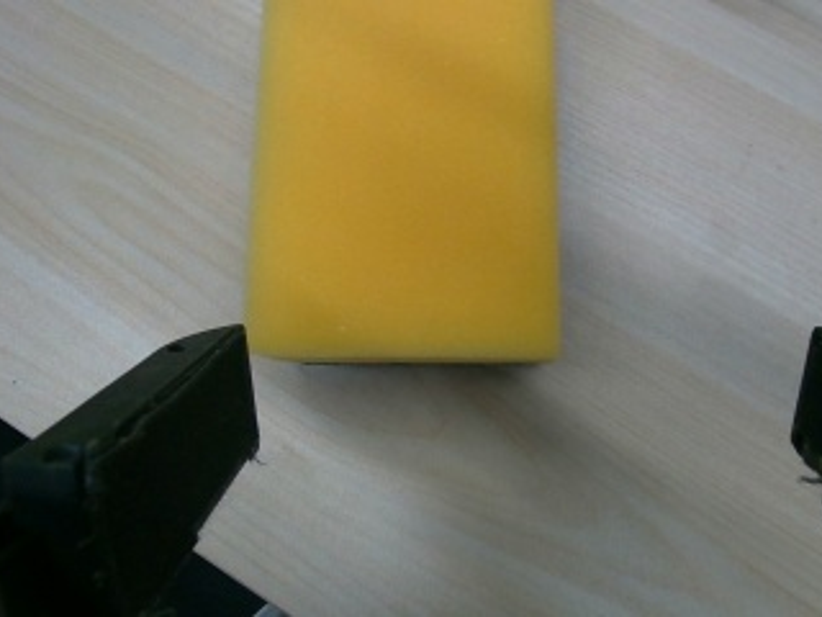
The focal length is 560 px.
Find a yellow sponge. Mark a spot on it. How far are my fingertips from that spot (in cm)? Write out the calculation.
Where the fingertips would meet: pixel (518, 340), depth ≈ 11.2 cm
Yellow sponge: pixel (404, 258), depth ≈ 11.7 cm
Forward = object depth - fingertip depth = 11.7 - 11.2 = 0.5 cm
Right of the fingertips ≈ -2.3 cm
Down from the fingertips ≈ -1.7 cm
Straight-line distance = sqrt(forward^2 + right^2 + down^2) = sqrt(0.5^2 + (-2.3)^2 + (-1.7)^2) = 2.9 cm
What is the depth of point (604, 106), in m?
0.16
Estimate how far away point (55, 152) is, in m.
0.17
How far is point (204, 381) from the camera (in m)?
0.07
